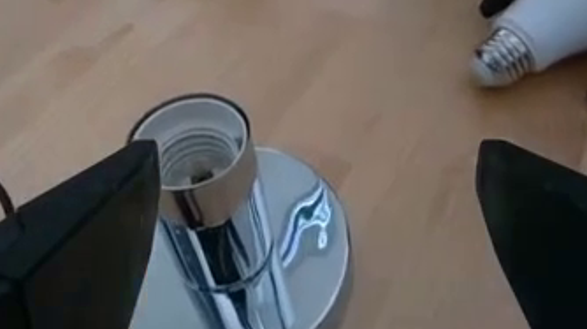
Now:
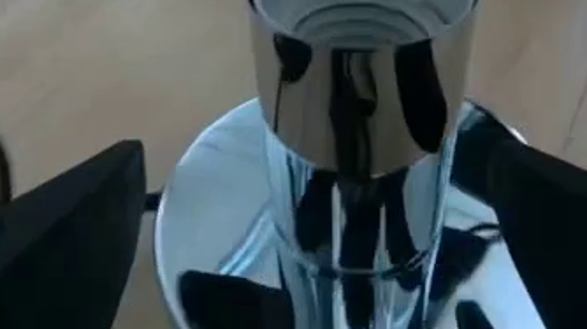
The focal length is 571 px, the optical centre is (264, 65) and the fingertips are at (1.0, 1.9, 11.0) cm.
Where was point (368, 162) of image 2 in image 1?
[201, 216]
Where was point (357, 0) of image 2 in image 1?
[197, 133]
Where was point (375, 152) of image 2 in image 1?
[203, 209]
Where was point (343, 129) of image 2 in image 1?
[180, 200]
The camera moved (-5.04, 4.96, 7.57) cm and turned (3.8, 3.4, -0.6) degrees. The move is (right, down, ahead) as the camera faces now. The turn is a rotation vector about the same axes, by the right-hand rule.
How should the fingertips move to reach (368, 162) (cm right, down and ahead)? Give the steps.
In image 1: (201, 216)
Lens distortion: small
Corrected for the turn = (201, 216) rotated by (-3.8, -3.4, 0.6) degrees = (163, 258)
Parallax in x = 163 - 368 = -205 px
Pixels from centre = 163 - 264 = -101 px
Depth = (focal length × move right - pixels from centre × move ahead) / parallax = (571 × (-5.04) - (-101) × 7.57) / (-205) = (-2877.84 - (-764.57)) / (-205) = -2113.27 / (-205) = 10.3 cm
Right of the camera = (x - centre x) × depth / focal length = (368 - 264) × 10.3 / 571 = 1.9 cm
Down from the camera = (y - centre y) × depth / focal length = (162 - 65) × 10.3 / 571 = 1.7 cm
From the fingertips = (right, down, depth) - fingertips = (1.9, 1.7, 10.3) - (1.0, 1.9, 11.0) = (0.9, -0.2, -0.7) cm
Between the fingers? yes
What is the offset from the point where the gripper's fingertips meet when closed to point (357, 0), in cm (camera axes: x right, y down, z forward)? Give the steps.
In image 1: (197, 133)
Lens distortion: small
Corrected for the turn = (197, 133) rotated by (-3.8, -3.4, 0.6) degrees = (161, 172)
Parallax in x = 161 - 357 = -196 px
Pixels from centre = 161 - 264 = -103 px
Depth = (focal length × move right - pixels from centre × move ahead) / parallax = (571 × (-5.04) - (-103) × 7.57) / (-196) = (-2877.84 - (-779.71)) / (-196) = -2098.13 / (-196) = 10.7 cm
Right of the camera = (x - centre x) × depth / focal length = (357 - 264) × 10.7 / 571 = 1.7 cm
Down from the camera = (y - centre y) × depth / focal length = (0 - 65) × 10.7 / 571 = -1.2 cm
From the fingertips = (right, down, depth) - fingertips = (1.7, -1.2, 10.7) - (1.0, 1.9, 11.0) = (0.7, -3.1, -0.3) cm
Between the fingers? no
